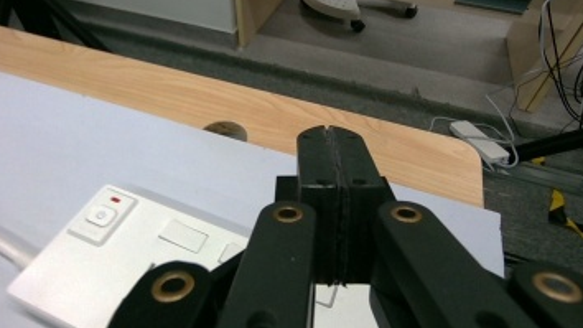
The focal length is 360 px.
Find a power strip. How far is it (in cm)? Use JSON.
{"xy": [496, 155], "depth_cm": 110.5}
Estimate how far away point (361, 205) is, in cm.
7.8
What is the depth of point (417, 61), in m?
1.583
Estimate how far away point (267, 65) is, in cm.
152.7
